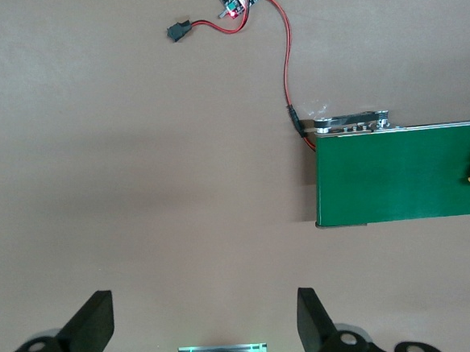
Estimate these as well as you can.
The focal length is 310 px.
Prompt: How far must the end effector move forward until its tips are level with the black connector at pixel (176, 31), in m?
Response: 0.335m

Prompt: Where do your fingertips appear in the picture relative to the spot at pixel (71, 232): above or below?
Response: below

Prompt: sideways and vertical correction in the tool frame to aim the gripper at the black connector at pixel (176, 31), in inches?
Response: left by 2.6in, up by 10.2in

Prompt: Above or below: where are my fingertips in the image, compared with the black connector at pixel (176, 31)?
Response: below

